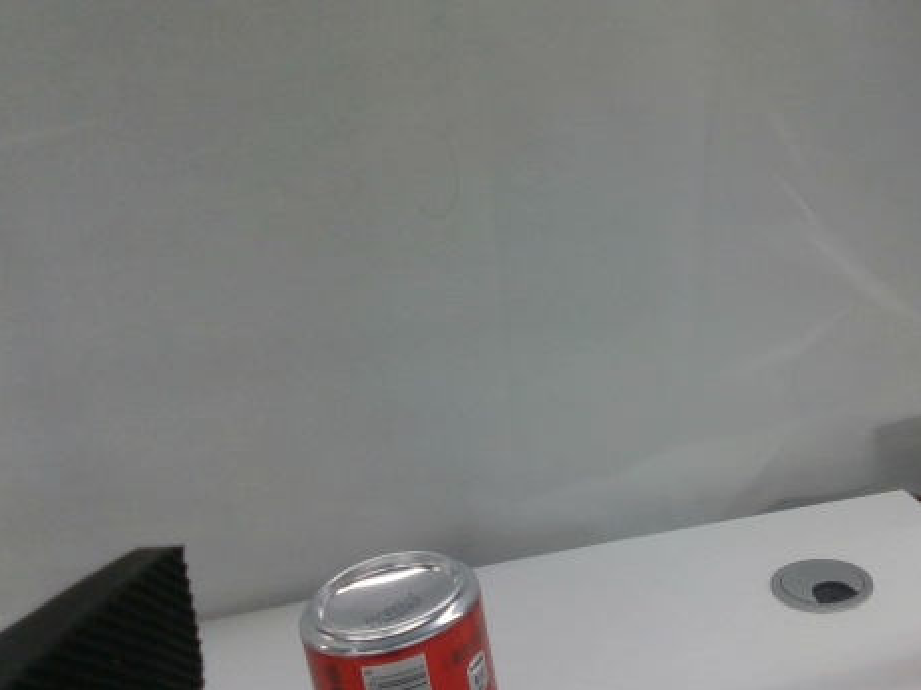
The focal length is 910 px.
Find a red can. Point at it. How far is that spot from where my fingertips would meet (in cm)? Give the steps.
Where the fingertips would meet: pixel (585, 611), depth ≈ 11.9 cm
Red can: pixel (403, 644), depth ≈ 26.4 cm
Ahead = object depth − fingertip depth = 26.4 − 11.9 = 14.5 cm
Right of the fingertips ≈ -4.4 cm
Down from the fingertips ≈ 4.9 cm
Total distance = √(ahead² + right² + down²) = √(14.5² + (-4.4)² + 4.9²) = 15.9 cm
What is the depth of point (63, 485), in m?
0.568
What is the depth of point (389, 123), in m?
0.555
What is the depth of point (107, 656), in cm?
9.8
